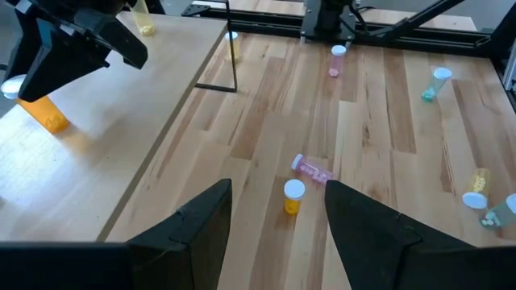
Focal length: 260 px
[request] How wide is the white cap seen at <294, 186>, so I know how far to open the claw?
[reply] ~1.1 inches
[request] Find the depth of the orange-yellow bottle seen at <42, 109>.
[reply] ~10.6 inches
